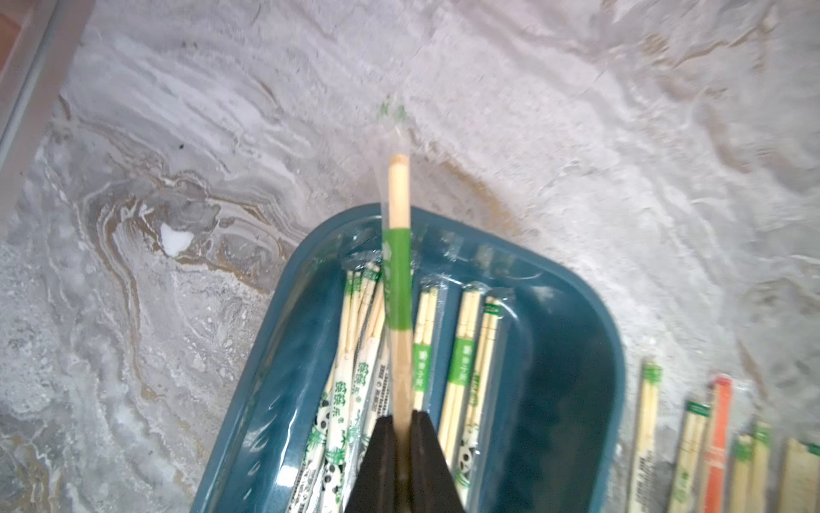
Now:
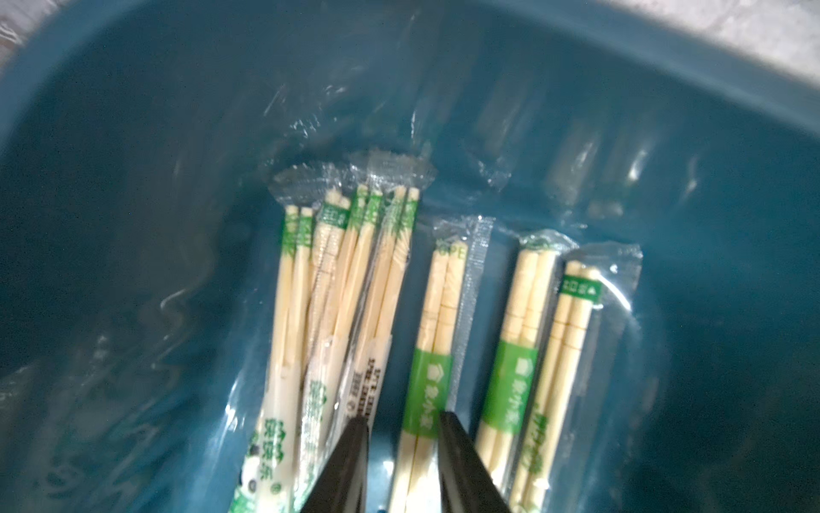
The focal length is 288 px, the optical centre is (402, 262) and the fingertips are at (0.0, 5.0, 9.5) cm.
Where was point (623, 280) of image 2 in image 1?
[511, 304]
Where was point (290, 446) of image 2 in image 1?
[348, 398]
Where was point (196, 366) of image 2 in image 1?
[297, 354]
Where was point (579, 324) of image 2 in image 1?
[492, 327]
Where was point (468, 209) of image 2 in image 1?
[437, 271]
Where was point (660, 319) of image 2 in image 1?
[527, 321]
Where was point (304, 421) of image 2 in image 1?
[355, 385]
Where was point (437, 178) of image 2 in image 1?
[422, 256]
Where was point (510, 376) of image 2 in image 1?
[460, 355]
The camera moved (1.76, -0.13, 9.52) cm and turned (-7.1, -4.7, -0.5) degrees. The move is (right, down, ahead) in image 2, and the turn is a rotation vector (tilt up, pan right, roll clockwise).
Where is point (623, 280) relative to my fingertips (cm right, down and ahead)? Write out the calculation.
Same point in image 1: (511, 304)
Lens distortion: small
Without the rotation = (511, 304) rotated by (7.1, 4.7, 0.5) degrees = (537, 270)
Shift in x = 537 - 623 = -86 px
Pixels from centre = 537 - 402 = 135 px
Depth = (focal length * move right - pixels from centre * move ahead) / shift = (288 * 1.76 - 135 * 9.52) / (-86) = (506.88 - 1285.2) / (-86) = -778.32 / (-86) = 9.1 cm
Right of the camera = (x - centre x) * depth / focal length = (623 - 402) * 9.1 / 288 = 7.0 cm
Down from the camera = (y - centre y) * depth / focal length = (280 - 262) * 9.1 / 288 = 0.6 cm
Offset = (right, down, depth) - fingertips = (7.0, 0.6, 9.1) - (0.0, 5.0, 9.5) = (7.0, -4.4, -0.4) cm
If I closed now, would that point be between the fingertips? no
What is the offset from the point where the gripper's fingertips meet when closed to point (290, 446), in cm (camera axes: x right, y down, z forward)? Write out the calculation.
Same point in image 1: (348, 398)
Lens distortion: small
Without the rotation = (348, 398) rotated by (7.1, 4.7, 0.5) degrees = (373, 355)
Shift in y = 355 - 446 = -91 px
Pixels from centre = 355 - 262 = 93 px
Depth = (focal length * move down - pixels from centre * move ahead) / shift = (288 * (-0.13) - 93 * 9.52) / (-91) = (-37.44 - 885.36) / (-91) = -922.8 / (-91) = 10.1 cm
Right of the camera ≈ -3.9 cm
Down from the camera ≈ 6.0 cm
Offset = (right, down, depth) - fingertips = (-3.9, 6.0, 10.1) - (0.0, 5.0, 9.5) = (-3.9, 1.0, 0.6) cm
If I closed now, would that point be between the fingertips? maybe
